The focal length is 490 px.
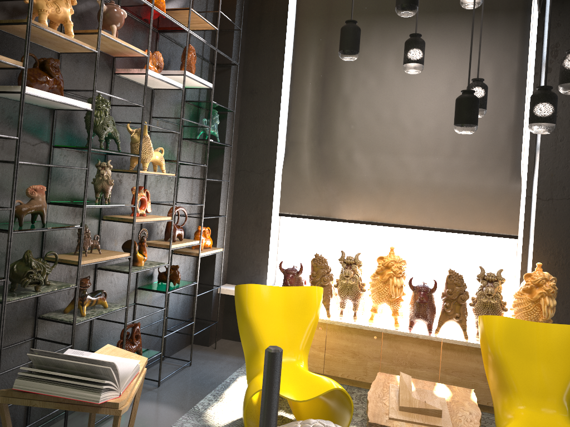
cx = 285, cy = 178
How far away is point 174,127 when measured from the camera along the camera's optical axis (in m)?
4.21

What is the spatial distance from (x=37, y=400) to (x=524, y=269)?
12.3 ft

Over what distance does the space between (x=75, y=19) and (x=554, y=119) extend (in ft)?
9.04

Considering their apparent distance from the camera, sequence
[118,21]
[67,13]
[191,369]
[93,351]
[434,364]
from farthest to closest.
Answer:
[191,369] > [434,364] > [93,351] > [118,21] > [67,13]

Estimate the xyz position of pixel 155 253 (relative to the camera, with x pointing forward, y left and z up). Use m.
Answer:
(4.05, 1.07, -0.63)

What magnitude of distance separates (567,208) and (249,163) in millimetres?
2859

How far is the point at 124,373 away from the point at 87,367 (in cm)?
28

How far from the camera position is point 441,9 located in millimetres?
4519

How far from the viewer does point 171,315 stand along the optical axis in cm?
438

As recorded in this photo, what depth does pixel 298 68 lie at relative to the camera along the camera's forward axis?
490 cm

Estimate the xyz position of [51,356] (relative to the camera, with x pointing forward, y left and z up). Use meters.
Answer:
(2.21, 1.05, -0.80)

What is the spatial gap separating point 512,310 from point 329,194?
6.11 feet

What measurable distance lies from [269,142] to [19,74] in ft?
8.99

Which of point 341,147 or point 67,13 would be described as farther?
point 341,147

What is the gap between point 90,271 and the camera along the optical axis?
3.31 meters

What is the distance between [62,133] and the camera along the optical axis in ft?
9.77

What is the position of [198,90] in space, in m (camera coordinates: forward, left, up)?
(4.58, 0.80, 0.81)

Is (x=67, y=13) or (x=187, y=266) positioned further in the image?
(x=187, y=266)

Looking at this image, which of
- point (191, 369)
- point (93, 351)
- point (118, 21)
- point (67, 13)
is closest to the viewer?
point (67, 13)

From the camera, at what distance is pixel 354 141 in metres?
4.69

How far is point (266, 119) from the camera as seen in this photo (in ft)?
16.3

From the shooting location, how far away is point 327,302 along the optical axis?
408cm
